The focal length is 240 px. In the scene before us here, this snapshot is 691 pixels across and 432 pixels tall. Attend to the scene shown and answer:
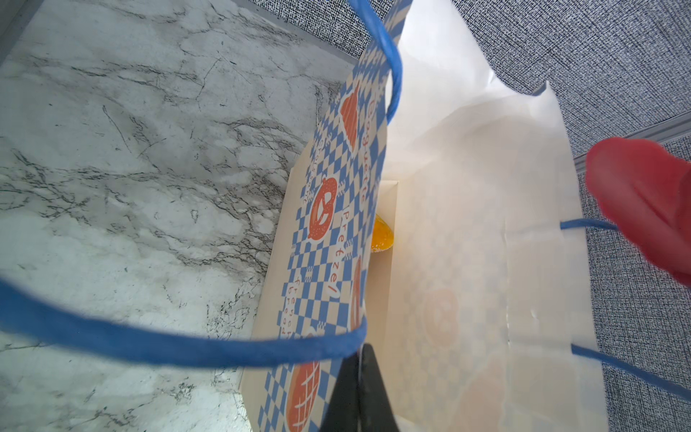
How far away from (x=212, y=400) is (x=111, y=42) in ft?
1.362

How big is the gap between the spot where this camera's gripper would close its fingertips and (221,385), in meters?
0.261

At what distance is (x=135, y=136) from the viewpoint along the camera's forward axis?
0.285 metres

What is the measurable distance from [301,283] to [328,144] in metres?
0.074

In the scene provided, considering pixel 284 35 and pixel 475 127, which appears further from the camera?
pixel 284 35

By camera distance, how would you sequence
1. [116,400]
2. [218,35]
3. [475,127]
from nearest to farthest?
[475,127] < [116,400] < [218,35]

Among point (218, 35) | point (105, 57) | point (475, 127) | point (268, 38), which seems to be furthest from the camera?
point (268, 38)

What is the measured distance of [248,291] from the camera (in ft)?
0.993

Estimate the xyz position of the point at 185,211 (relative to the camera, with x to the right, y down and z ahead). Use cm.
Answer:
(-20.4, -0.9, 29.1)

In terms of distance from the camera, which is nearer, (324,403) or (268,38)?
(324,403)

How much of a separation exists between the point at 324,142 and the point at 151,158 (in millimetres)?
266

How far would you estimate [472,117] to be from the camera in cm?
17.9

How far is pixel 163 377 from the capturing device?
0.250 m

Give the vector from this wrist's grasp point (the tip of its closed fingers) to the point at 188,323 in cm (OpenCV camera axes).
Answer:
(-18.4, 5.8, 17.5)

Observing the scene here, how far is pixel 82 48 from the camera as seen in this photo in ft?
0.920

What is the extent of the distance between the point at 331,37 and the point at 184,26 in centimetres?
24.4

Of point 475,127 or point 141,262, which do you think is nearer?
point 475,127

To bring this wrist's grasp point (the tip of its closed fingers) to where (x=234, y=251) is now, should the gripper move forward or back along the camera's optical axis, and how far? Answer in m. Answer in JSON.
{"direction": "forward", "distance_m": 0.211}

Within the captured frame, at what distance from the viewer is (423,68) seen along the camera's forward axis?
140 mm

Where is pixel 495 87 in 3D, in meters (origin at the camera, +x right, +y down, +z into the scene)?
(0.092, -0.080, 0.156)

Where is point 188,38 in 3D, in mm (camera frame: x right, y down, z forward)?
(-233, -238, 338)

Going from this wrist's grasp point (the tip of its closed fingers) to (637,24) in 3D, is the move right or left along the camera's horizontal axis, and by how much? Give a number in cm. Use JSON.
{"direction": "right", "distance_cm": 50.3}

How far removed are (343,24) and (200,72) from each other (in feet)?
0.926

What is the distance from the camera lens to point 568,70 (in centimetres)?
51.1

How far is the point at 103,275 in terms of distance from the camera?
0.811 ft

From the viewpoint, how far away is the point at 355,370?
77 mm

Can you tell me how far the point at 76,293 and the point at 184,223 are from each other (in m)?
0.108
